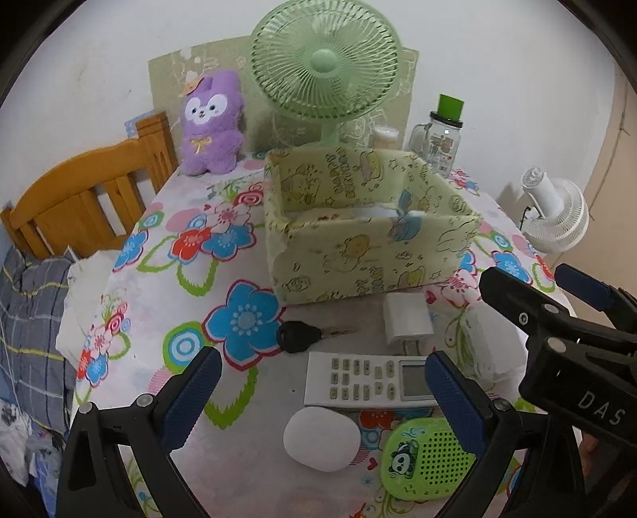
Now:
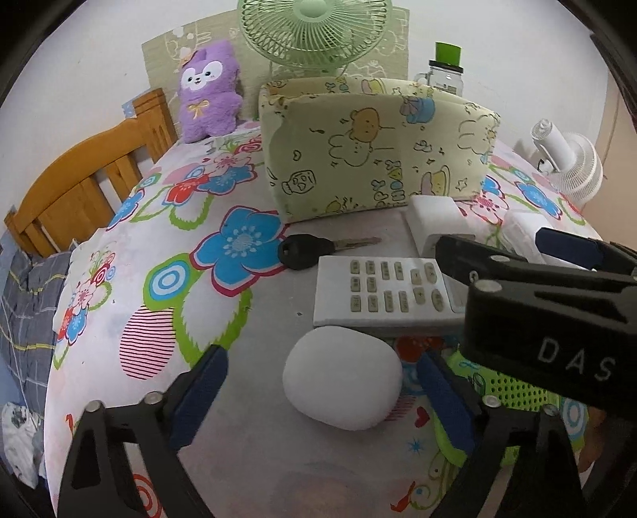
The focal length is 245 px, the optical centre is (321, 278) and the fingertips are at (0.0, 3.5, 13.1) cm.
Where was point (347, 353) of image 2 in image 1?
[326, 424]
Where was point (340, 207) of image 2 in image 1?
[329, 297]
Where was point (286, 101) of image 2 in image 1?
[291, 231]
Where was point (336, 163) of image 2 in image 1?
[328, 271]
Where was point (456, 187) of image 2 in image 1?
[430, 277]
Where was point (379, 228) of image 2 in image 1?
[359, 316]
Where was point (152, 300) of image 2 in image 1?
[172, 363]
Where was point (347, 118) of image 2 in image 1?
[342, 243]
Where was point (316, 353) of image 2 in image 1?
[305, 423]
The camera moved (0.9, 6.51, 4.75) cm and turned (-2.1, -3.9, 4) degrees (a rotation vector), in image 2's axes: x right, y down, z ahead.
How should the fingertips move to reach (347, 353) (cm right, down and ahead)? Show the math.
Match in image 1: (326, 424)
Lens distortion: too large to triangulate
Depth by eye ≈ 11.0 cm
Right of the camera = (x - centre x) * depth / focal length = (347 - 321) * 11.0 / 245 = 1.2 cm
Down from the camera = (y - centre y) * depth / focal length = (353 - 278) * 11.0 / 245 = 3.4 cm
Offset = (right, down, depth) - fingertips = (1.2, 3.4, 11.0) - (0.0, 3.5, 13.1) = (1.2, -0.1, -2.1) cm
Is that point where the fingertips would close? yes
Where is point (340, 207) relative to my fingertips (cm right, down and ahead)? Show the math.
Match in image 1: (329, 297)
Lens distortion: small
Corrected for the turn = (329, 297) rotated by (2.1, 3.9, -4) degrees = (347, 287)
Parallax in y = 287 - 207 = 80 px
Pixels from centre = 287 - 278 = 9 px
Depth = (focal length * move down - pixels from centre * move ahead) / parallax = (245 * 6.51 - 9 * 4.75) / 80 = (1594.95 - 42.75) / 80 = 1552.2 / 80 = 19.4 cm
Right of the camera ≈ 1.6 cm
Down from the camera ≈ -5.8 cm
Offset = (right, down, depth) - fingertips = (1.6, -5.8, 19.4) - (0.0, 3.5, 13.1) = (1.6, -9.3, 6.3) cm
Is that point where the fingertips would close? no
